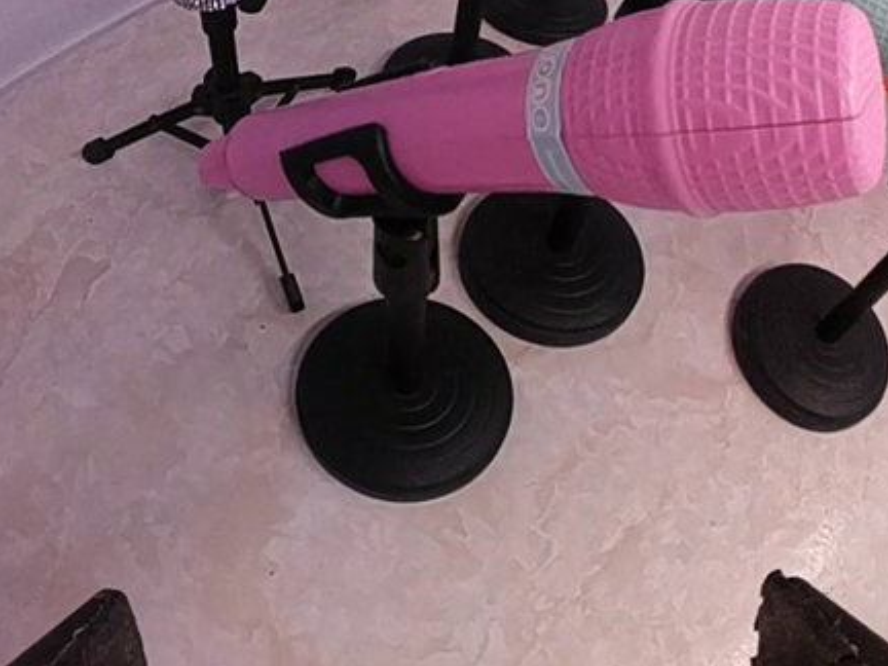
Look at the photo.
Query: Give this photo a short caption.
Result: Pink toy microphone on a black stand
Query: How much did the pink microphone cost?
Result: I can't tell its price from the photo.
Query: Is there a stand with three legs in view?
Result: Yes, a black tripod stand.
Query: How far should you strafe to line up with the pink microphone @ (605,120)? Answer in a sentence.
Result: Centering the tool tip on the pink microphone @ (605,120) calls for a sideways translation of 1.2 inches to the right.
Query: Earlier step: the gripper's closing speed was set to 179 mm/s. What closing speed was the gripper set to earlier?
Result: 179 mm/s
